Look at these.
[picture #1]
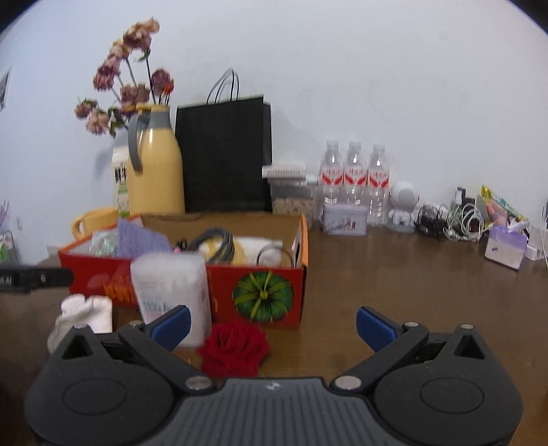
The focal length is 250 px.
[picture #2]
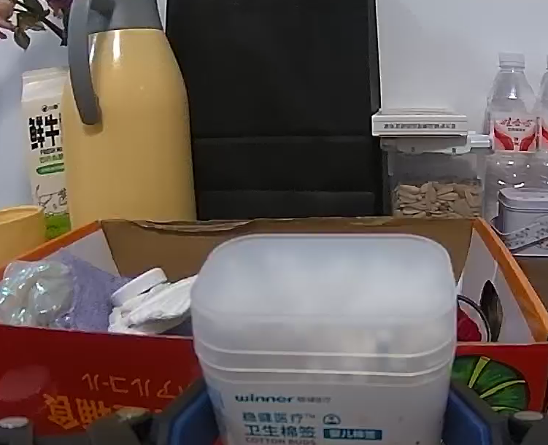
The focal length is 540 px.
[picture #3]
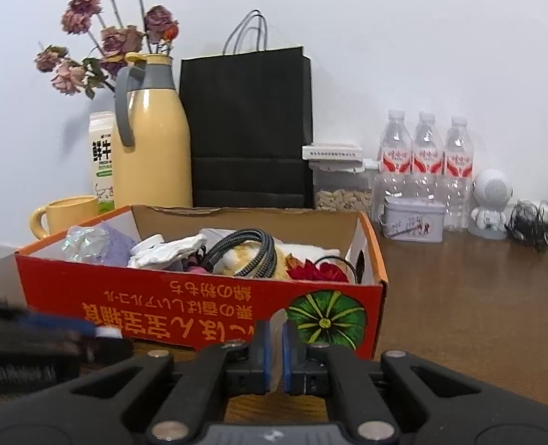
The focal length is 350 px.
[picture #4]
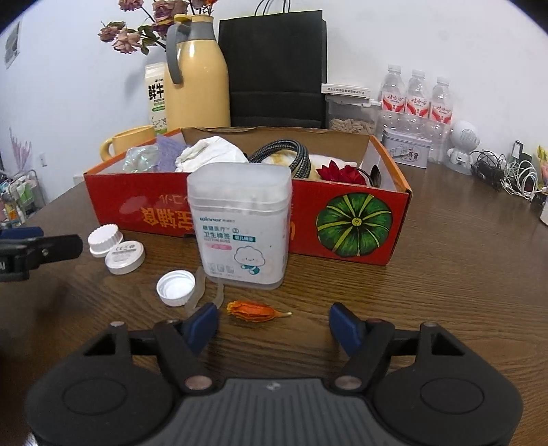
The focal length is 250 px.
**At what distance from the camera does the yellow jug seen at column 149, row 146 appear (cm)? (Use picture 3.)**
I'd estimate 51 cm.

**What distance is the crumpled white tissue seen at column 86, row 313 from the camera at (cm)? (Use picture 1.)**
Looks like 22 cm.

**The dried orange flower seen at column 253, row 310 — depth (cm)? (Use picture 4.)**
Roughly 16 cm.

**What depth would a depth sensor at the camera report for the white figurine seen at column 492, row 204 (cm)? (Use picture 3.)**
The depth is 58 cm.

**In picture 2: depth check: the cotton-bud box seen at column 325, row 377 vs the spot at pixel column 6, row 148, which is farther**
The spot at pixel column 6, row 148 sits farther back.

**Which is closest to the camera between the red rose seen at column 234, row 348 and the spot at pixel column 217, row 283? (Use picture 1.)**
The red rose seen at column 234, row 348 sits closer.

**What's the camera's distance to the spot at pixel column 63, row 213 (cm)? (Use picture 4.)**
About 31 cm.

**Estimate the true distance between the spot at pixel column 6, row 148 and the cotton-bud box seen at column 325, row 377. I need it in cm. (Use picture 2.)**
I'd say 90 cm.

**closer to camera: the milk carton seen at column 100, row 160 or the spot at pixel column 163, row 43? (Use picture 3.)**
The spot at pixel column 163, row 43 is closer.

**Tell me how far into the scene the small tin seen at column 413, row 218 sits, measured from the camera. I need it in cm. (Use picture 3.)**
I'd say 55 cm.

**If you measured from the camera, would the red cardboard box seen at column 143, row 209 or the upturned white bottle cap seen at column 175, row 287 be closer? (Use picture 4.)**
That would be the upturned white bottle cap.

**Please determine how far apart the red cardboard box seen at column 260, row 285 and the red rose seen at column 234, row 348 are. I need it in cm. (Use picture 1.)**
7 cm or so.

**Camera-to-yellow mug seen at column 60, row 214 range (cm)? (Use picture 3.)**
Roughly 48 cm.

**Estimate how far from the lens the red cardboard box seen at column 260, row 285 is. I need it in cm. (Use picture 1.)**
The red cardboard box seen at column 260, row 285 sits about 23 cm away.

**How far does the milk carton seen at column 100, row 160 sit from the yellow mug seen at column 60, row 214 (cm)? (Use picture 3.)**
I get 18 cm.

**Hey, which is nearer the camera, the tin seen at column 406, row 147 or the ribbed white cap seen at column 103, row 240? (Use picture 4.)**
I'd say the ribbed white cap.

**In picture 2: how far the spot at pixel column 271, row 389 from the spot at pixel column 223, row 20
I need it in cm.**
It comes to 57 cm.

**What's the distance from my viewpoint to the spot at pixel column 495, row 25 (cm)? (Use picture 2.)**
Depth: 61 cm.

